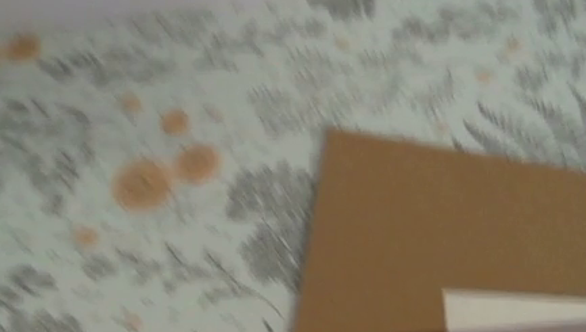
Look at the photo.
Input: Depth of the surface at (230, 210) from the viewer?
Output: Maybe 392 millimeters.
Input: From the camera, how far is the surface at (4, 14)?
Output: Its depth is about 434 millimeters.
Input: the depth at the surface at (464, 283)?
Output: Around 376 millimeters.
